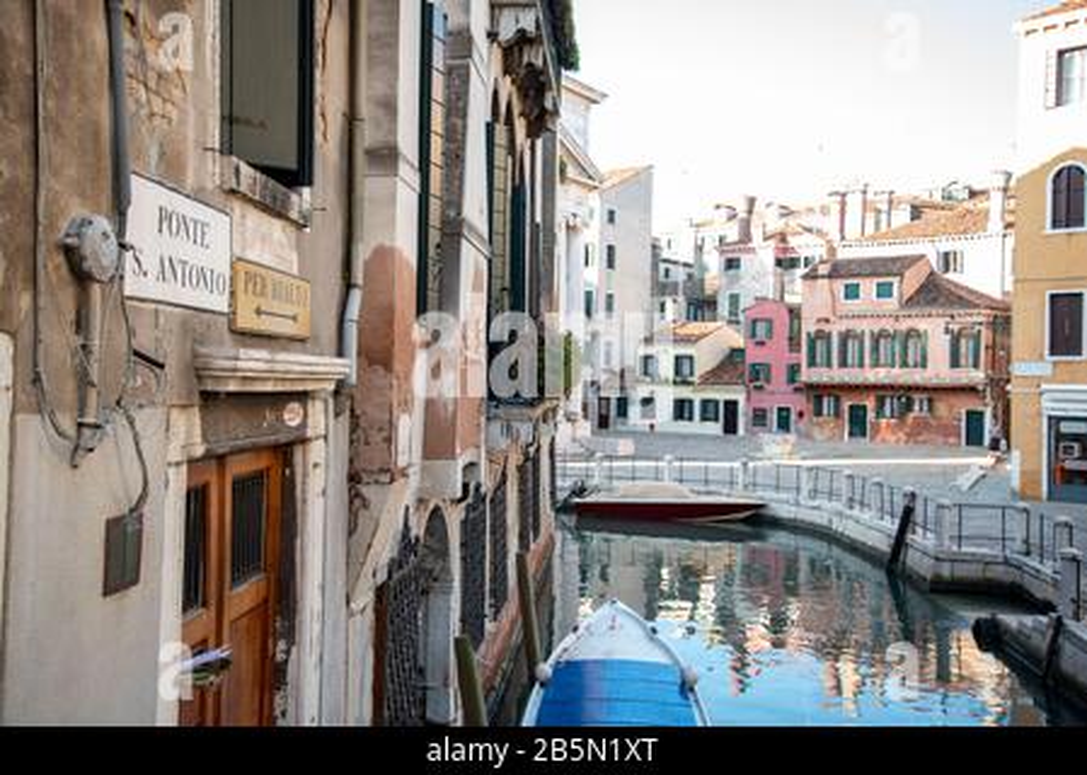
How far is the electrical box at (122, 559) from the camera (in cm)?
317.4
